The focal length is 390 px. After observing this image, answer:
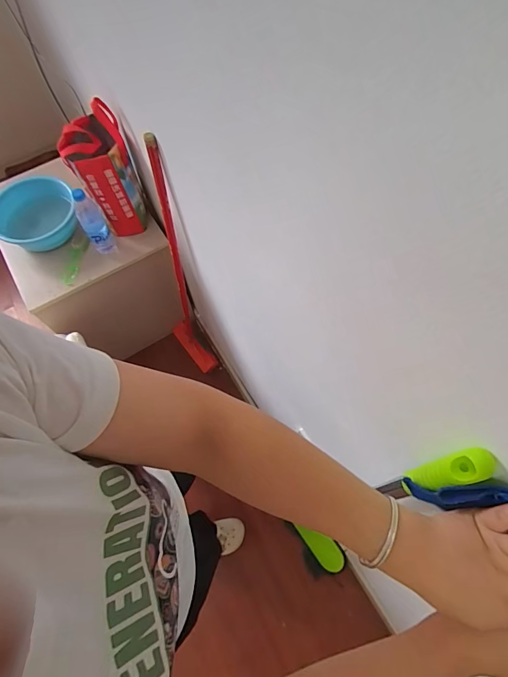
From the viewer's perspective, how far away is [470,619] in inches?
12.01

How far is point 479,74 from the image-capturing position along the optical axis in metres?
0.44

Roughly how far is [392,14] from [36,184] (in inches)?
46.40

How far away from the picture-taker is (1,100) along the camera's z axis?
1293 mm

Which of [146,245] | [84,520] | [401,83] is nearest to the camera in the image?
[84,520]

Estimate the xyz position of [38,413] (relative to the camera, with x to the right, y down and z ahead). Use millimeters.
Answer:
(-136, 47, 245)

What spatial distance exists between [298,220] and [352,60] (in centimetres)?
36.1

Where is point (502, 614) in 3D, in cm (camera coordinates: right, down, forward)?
(19.0, 21.2, 29.7)

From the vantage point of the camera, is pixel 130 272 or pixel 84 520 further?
pixel 130 272

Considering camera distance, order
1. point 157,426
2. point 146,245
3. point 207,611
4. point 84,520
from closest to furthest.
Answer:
1. point 84,520
2. point 157,426
3. point 146,245
4. point 207,611

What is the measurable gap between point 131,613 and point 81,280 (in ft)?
3.40

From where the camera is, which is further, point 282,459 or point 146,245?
point 146,245

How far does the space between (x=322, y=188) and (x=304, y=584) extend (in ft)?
4.07

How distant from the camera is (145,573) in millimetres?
299

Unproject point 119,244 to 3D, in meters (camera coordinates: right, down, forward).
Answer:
(-0.409, -0.287, 1.179)

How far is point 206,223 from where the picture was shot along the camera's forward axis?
36.84 inches

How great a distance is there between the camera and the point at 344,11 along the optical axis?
363 millimetres

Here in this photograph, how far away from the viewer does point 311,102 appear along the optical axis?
523 millimetres

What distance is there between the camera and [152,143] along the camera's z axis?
2.536 ft

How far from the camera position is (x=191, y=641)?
129.6 cm

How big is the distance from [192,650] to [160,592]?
1285 millimetres

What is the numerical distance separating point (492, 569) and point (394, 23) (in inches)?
19.20

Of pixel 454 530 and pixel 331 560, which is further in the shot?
pixel 331 560
